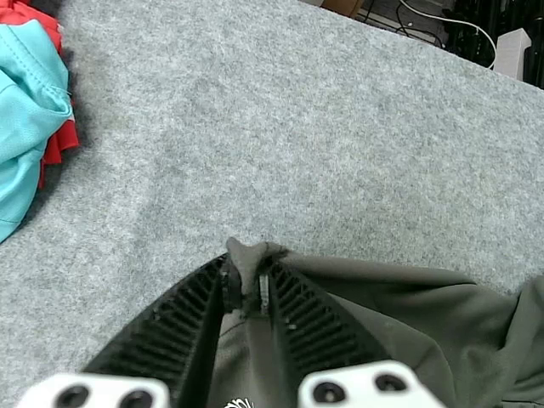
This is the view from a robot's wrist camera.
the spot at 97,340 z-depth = 25.2 cm
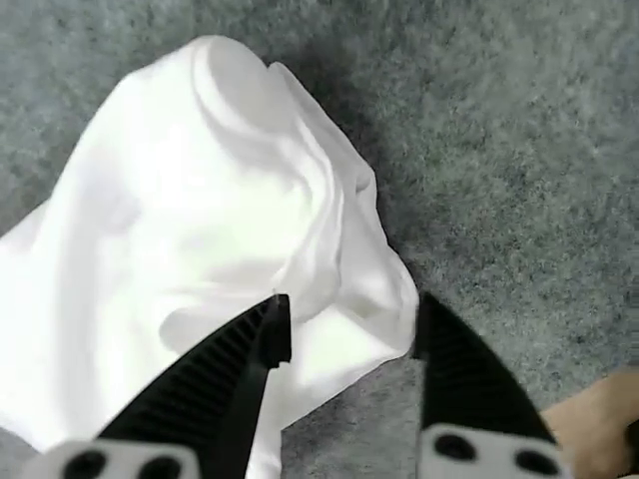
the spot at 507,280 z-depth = 18.2 cm
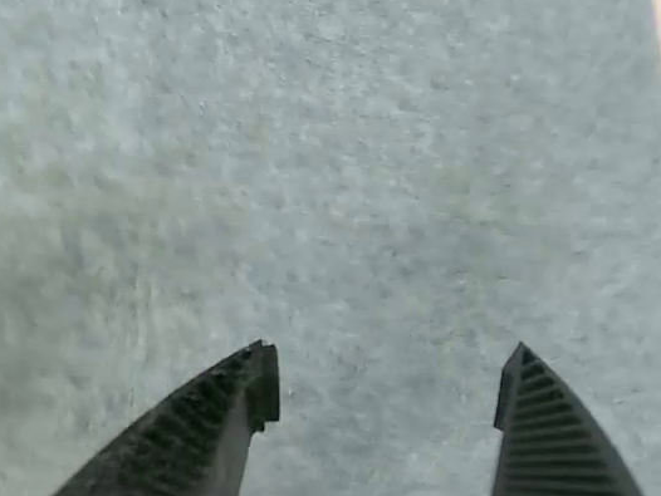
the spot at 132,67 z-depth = 32.2 cm
